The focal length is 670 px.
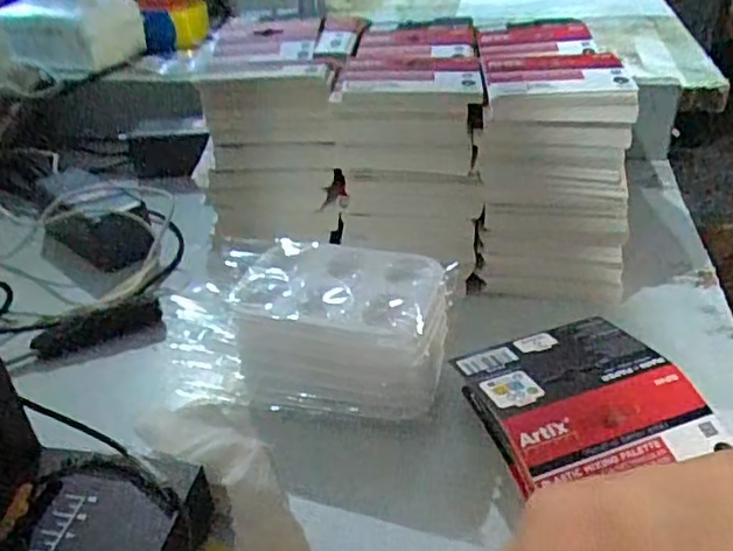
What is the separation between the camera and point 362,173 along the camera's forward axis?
497 mm

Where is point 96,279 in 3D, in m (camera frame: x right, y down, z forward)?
(-0.232, 0.004, 0.575)

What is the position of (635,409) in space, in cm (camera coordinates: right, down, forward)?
(13.1, 6.5, 32.7)

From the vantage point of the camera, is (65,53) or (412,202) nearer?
(412,202)

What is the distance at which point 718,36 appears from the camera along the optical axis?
2.08 metres

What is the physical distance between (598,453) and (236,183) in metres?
0.34

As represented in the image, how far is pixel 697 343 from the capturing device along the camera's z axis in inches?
18.01

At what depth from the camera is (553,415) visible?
32.7cm

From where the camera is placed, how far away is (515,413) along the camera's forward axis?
0.33 metres

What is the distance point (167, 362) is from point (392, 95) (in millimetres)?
237

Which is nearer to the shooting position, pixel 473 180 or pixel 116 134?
pixel 473 180

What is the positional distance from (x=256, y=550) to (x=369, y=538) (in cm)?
6.1

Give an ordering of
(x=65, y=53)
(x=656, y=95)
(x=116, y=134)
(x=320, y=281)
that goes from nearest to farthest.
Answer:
(x=320, y=281), (x=656, y=95), (x=116, y=134), (x=65, y=53)

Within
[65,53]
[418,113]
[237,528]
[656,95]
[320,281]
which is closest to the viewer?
[237,528]

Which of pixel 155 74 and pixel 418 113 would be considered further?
pixel 155 74

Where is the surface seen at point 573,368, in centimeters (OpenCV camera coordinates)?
(11.0, 4.9, 35.4)

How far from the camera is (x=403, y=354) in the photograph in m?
0.37

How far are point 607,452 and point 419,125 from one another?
260 mm

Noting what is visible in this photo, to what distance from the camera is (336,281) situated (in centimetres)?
41.3

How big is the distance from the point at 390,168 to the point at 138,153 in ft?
1.24

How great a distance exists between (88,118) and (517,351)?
59.3 centimetres

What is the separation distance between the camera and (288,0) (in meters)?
1.00

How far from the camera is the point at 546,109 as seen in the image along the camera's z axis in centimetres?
46.0
